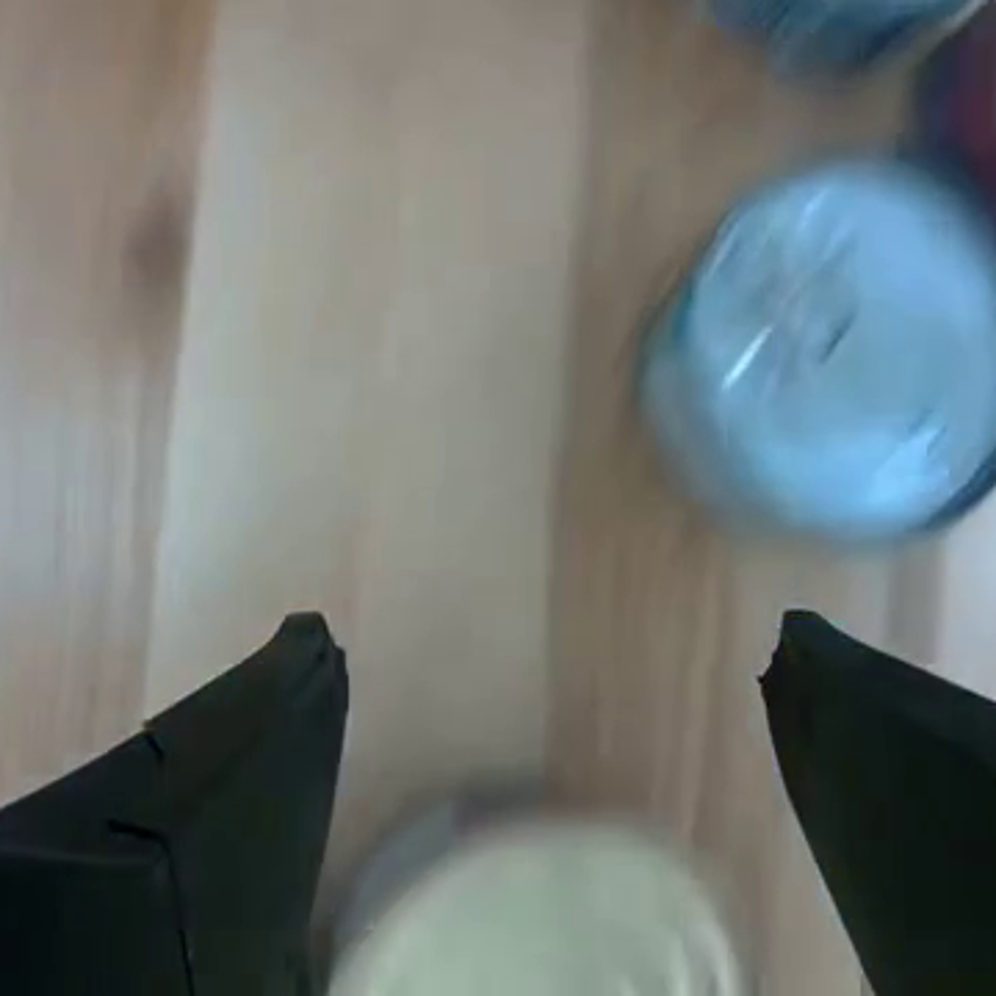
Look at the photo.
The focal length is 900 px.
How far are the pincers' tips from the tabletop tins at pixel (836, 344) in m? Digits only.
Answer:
0.126
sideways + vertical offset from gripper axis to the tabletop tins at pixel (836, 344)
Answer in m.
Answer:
right by 0.071, up by 0.022
